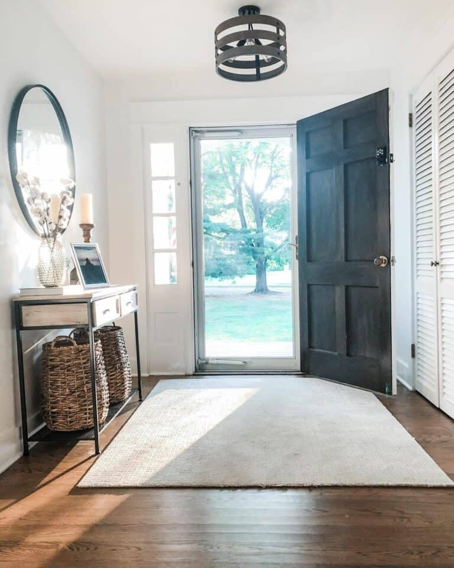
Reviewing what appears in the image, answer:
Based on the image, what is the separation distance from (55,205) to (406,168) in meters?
2.58

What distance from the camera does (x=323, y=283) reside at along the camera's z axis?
3.76 meters

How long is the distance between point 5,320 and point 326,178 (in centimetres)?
260

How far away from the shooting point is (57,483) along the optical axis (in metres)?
2.11

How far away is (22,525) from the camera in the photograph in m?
1.76

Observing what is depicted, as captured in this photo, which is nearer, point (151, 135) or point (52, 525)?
point (52, 525)

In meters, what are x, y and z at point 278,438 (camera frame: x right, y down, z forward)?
(0.29, 0.86, 2.54)

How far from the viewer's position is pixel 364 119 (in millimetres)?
3412

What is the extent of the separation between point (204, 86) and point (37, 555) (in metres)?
3.65

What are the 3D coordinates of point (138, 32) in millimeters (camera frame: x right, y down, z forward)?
(-629, -1779, 3221)

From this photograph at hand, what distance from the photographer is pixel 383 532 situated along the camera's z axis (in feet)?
5.44

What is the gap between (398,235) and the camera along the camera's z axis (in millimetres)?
3717

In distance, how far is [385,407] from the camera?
3.04 meters

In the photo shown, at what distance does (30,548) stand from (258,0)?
3.04 metres

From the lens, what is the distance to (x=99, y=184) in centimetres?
387

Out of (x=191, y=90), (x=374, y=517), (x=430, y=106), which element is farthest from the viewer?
(x=191, y=90)

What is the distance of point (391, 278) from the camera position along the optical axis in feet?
10.8

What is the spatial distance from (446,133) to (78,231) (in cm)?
259

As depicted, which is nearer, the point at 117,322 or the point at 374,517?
the point at 374,517

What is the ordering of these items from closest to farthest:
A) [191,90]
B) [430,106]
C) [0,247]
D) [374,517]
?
[374,517]
[0,247]
[430,106]
[191,90]

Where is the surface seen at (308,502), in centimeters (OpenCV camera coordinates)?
(34, 90, 189)

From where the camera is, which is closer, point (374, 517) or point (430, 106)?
point (374, 517)

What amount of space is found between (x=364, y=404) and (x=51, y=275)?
2.18 m
